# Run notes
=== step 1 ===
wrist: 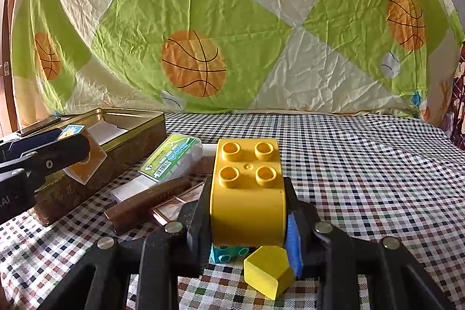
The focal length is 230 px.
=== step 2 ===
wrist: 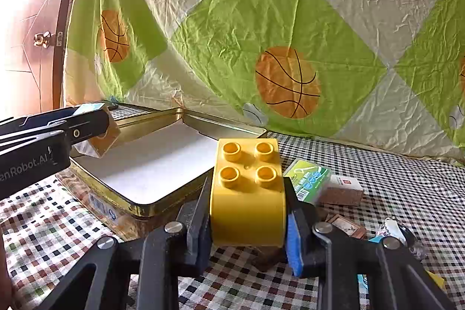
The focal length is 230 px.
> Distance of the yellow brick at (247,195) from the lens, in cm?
9.1
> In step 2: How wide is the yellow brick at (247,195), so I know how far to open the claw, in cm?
3.1
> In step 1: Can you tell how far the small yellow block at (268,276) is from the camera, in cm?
11.6
